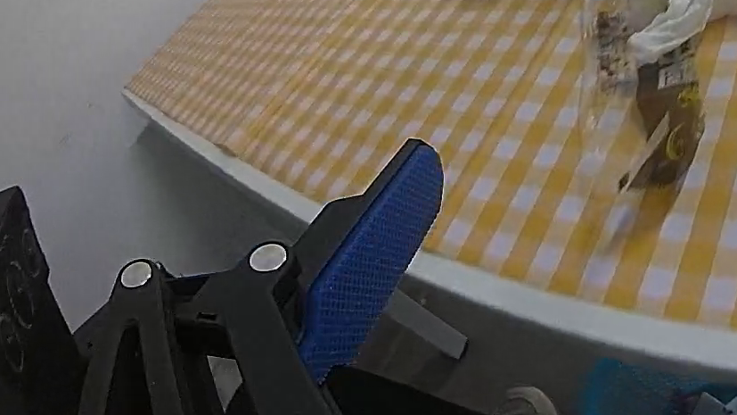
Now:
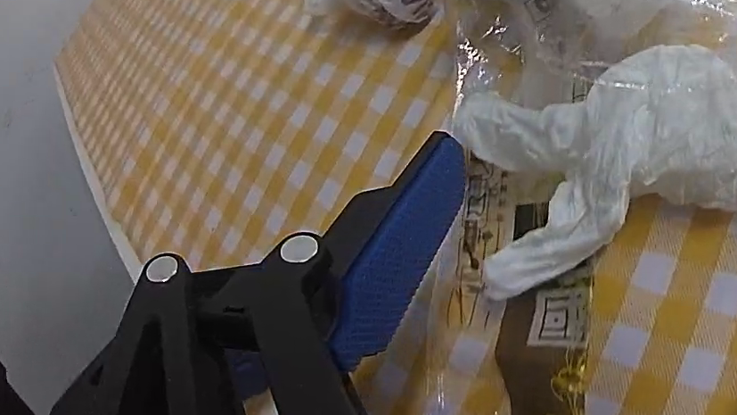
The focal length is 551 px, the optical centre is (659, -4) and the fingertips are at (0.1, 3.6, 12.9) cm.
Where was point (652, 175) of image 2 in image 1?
out of view
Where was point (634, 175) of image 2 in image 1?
out of view
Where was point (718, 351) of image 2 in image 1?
out of view
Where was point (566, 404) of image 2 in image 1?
[690, 109]
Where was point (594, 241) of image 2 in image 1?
[699, 10]
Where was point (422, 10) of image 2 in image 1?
out of view
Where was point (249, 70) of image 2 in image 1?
[388, 30]
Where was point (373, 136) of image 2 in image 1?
[519, 35]
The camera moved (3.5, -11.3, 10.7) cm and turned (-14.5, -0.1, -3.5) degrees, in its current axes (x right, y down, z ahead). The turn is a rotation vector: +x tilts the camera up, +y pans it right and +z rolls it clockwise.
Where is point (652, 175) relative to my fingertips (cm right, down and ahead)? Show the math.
In image 1: out of view, so can't triangulate
Estimated depth ≈ 13.1 cm
Right of the camera = (x − centre x) × depth ÷ focal length = (652 − 659) × 13.1 ÷ 551 = -0.2 cm
Down from the camera = (y − centre y) × depth ÷ focal length = (175 − (-4)) × 13.1 ÷ 551 = 4.3 cm
From the fingertips = (right, down, depth) − fingertips = (-0.2, 4.3, 13.1) − (0.1, 3.6, 12.9) = (-0.3, 0.7, 0.2) cm
Between the fingers? yes
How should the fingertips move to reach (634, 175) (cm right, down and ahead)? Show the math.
In image 1: out of view, so can't triangulate
Estimated depth ≈ 13.0 cm
Right of the camera ≈ -0.6 cm
Down from the camera ≈ 4.4 cm
From the fingertips = (right, down, depth) − fingertips = (-0.6, 4.4, 13.0) − (0.1, 3.6, 12.9) = (-0.7, 0.8, 0.1) cm
Between the fingers? yes
